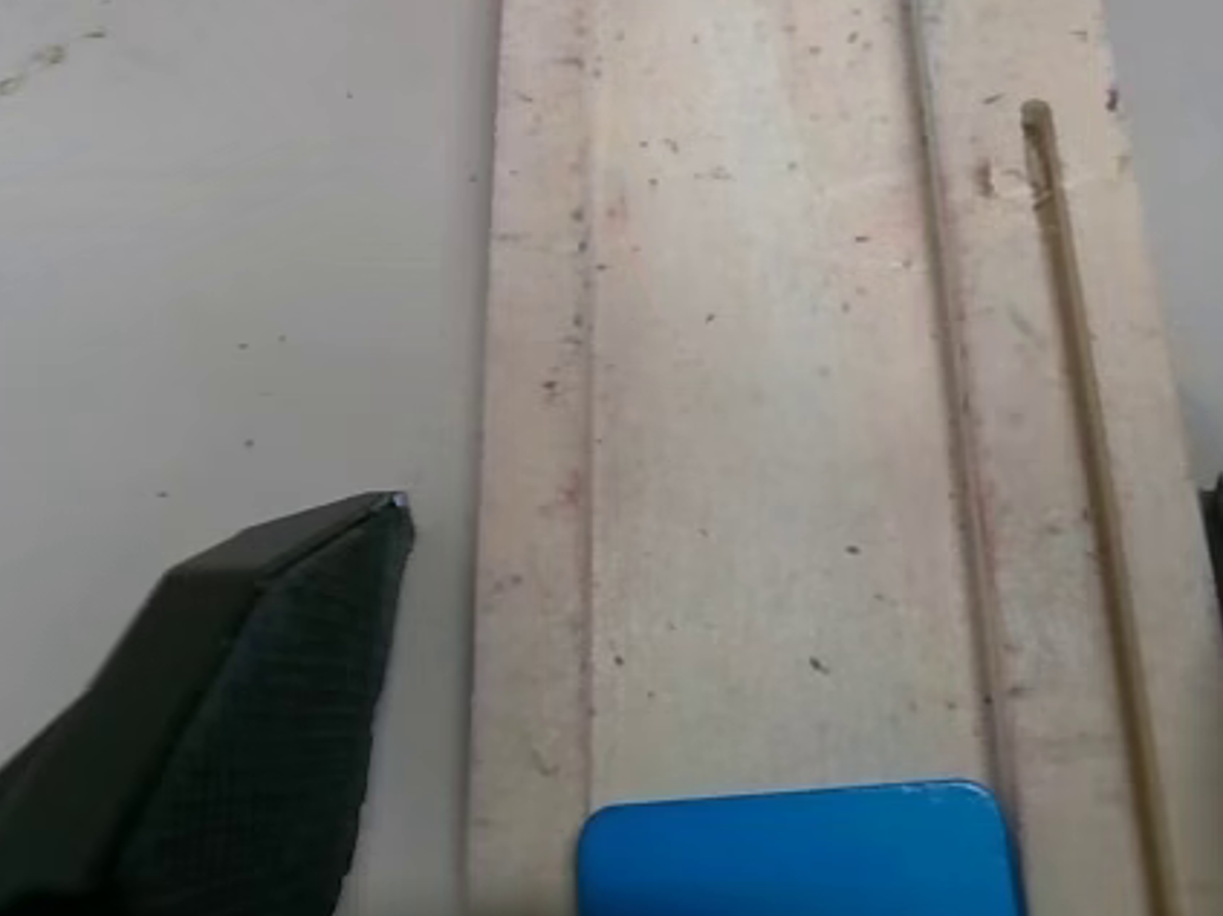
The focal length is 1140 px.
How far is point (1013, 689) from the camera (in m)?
0.089
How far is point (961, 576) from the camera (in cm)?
9.4
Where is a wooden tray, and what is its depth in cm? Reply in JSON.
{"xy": [842, 510], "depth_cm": 9.7}
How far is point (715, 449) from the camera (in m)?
0.099
